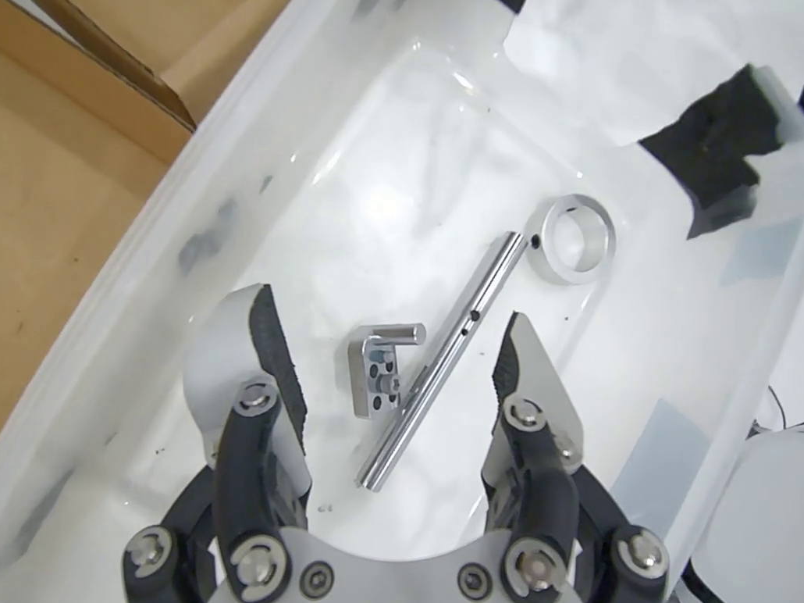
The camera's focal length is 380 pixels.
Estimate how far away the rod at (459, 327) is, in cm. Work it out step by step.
True size ~ 15.7 cm
Endpoints: (364, 486), (517, 232)
Apparent size = sqrt((517 - 364)**2 + (486 - 232)**2) = 297 px
Depth = focal length * true size / apparent size = 380 * 15.7 / 297 = 20.1 cm
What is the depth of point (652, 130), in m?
0.231
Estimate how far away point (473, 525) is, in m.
0.210
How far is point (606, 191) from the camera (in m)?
0.223
